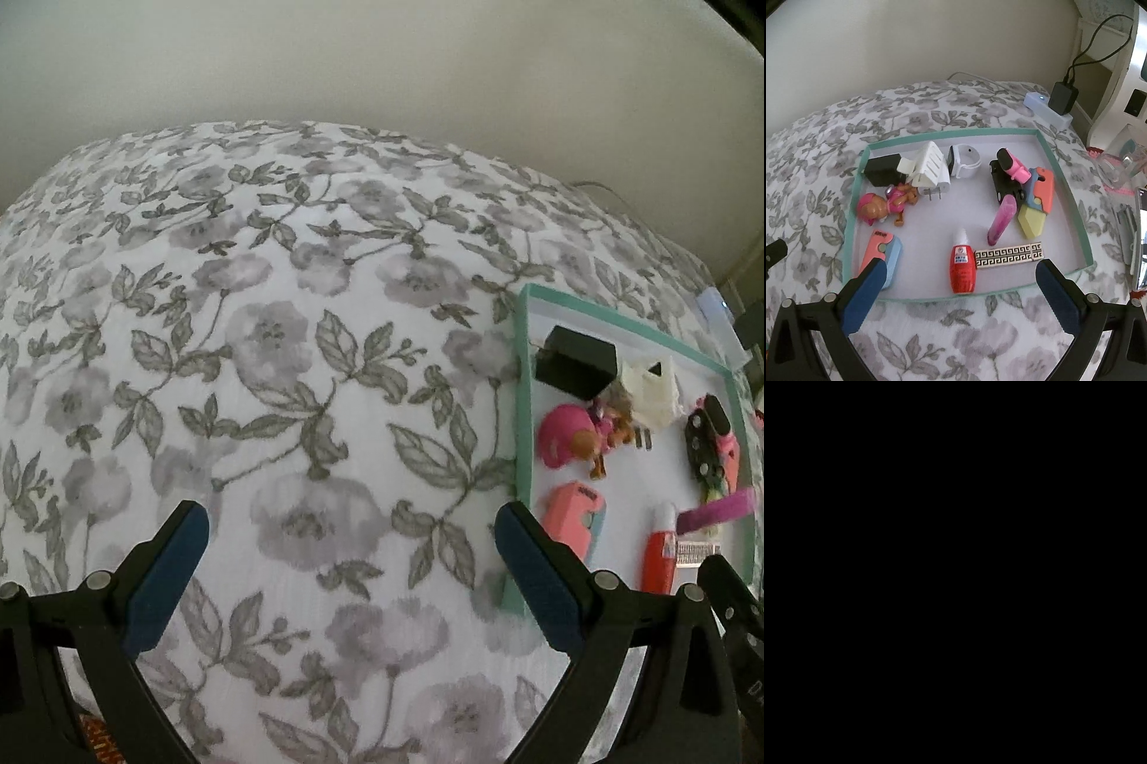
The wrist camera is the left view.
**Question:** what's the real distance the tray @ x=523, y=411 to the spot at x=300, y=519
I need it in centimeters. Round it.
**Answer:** 15

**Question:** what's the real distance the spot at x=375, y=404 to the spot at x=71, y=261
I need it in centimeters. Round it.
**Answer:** 37

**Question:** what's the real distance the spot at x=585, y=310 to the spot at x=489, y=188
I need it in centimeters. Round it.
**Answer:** 20

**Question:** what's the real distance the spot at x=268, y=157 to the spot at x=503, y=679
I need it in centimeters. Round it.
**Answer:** 55

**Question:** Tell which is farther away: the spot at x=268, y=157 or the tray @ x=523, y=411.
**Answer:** spot at x=268, y=157

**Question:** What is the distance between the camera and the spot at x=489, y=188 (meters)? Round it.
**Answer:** 0.37

